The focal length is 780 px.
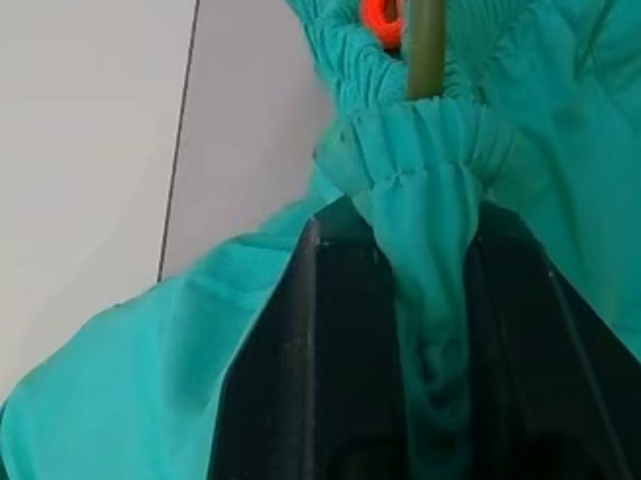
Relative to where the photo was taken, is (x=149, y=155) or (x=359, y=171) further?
(x=149, y=155)

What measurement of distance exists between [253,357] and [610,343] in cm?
3.1

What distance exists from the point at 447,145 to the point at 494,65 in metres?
0.042

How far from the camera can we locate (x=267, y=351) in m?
0.066

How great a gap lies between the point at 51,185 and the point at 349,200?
0.999 feet

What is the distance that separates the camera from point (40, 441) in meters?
0.209

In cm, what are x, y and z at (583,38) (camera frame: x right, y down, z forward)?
(4.3, -3.3, 12.3)

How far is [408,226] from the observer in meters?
0.073

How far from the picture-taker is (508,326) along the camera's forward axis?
6.6 centimetres

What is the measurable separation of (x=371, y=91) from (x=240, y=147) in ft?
0.754

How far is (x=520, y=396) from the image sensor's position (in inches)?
2.48

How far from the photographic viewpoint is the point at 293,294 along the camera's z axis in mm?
70

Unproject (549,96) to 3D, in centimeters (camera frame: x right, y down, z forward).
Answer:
(3.7, -2.3, 12.3)

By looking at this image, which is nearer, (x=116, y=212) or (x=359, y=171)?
(x=359, y=171)

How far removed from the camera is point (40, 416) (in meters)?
0.212

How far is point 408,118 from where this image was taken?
0.076 m

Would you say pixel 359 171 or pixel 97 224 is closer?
pixel 359 171

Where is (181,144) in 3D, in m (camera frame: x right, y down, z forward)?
(-0.059, -0.041, 0.327)

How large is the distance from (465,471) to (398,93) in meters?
0.040

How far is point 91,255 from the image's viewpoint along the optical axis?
0.332 metres
